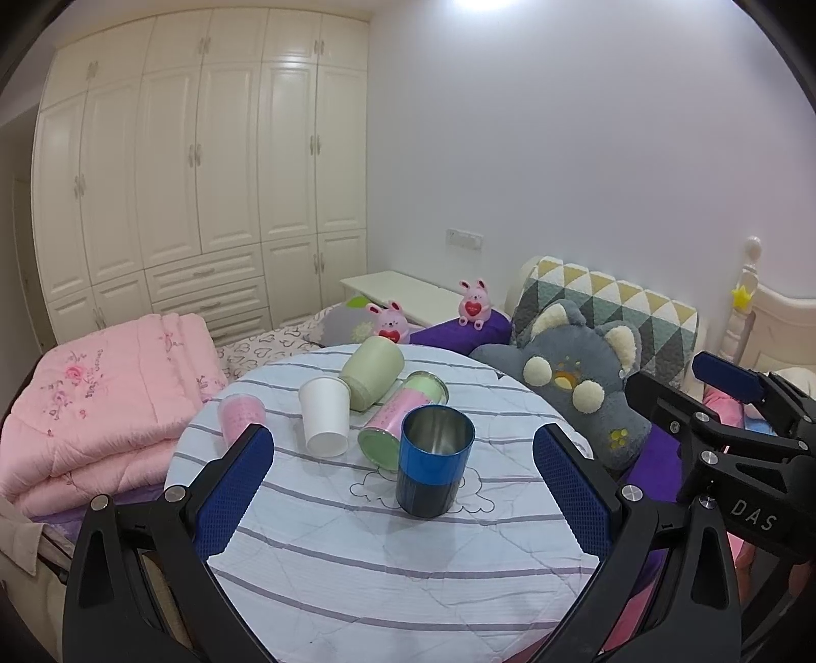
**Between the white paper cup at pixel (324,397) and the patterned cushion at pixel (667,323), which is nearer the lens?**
That's the white paper cup.

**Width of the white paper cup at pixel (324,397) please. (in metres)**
Approximately 0.058 m.

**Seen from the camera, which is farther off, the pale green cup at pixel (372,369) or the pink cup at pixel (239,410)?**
The pale green cup, by depth.

